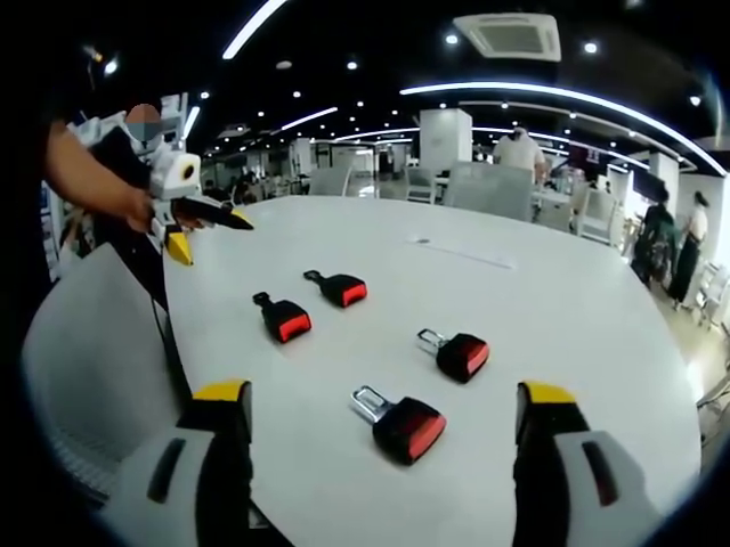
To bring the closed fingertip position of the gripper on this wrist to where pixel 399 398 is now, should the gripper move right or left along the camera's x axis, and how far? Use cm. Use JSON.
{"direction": "right", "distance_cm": 2.2}

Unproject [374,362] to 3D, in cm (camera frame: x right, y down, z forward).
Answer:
(0.1, 9.4, 26.0)

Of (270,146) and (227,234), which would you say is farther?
(270,146)

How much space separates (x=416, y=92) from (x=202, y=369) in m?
5.587

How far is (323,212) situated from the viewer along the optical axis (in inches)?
41.28

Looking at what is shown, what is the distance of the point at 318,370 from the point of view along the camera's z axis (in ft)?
0.814

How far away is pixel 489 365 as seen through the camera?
0.243 metres

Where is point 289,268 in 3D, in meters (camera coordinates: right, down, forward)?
(-0.182, -0.023, 0.497)

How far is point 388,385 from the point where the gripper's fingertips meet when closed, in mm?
116

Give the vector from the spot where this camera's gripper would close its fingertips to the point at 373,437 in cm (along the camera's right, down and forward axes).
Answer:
(-0.4, 7.5, 5.1)

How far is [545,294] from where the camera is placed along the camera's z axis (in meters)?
0.374

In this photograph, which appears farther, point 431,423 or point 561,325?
point 561,325

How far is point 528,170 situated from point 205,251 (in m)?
1.393

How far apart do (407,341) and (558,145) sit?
661.5cm

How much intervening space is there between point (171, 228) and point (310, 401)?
0.262 meters

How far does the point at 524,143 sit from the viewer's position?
196.6cm

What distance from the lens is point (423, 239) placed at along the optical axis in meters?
0.658

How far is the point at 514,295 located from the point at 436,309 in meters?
0.160

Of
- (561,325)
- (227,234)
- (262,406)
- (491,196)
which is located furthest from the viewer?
(491,196)

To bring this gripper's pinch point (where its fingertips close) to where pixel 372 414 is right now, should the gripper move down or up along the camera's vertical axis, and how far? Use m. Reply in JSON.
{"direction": "down", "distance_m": 0.062}

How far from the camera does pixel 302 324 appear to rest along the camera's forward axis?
298 millimetres

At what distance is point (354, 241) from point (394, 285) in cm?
27.5

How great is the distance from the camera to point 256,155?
5516mm

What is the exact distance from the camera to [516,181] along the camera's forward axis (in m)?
0.945

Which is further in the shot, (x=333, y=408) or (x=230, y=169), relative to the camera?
(x=230, y=169)

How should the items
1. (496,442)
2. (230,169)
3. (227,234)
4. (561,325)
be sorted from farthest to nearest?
(230,169)
(227,234)
(561,325)
(496,442)

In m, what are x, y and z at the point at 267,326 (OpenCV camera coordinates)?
(-0.145, 0.065, 0.303)
